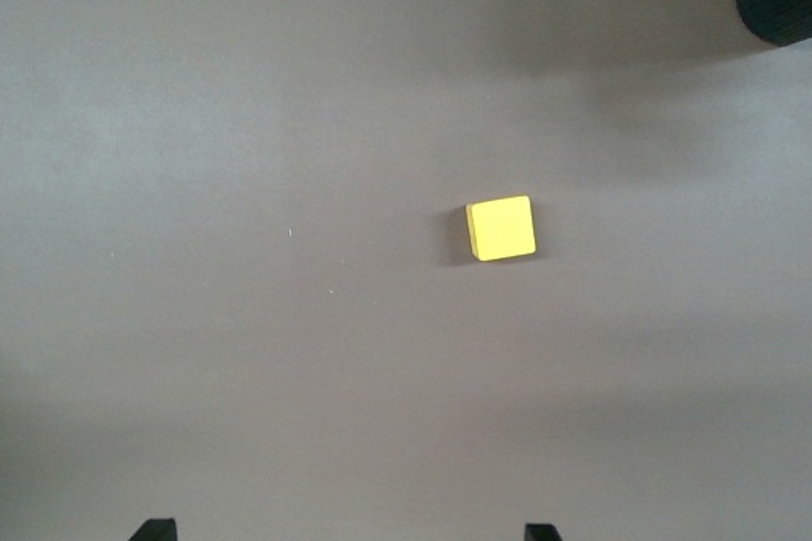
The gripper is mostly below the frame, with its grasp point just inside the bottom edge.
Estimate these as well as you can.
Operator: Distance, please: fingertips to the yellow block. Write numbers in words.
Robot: Thirty-eight centimetres
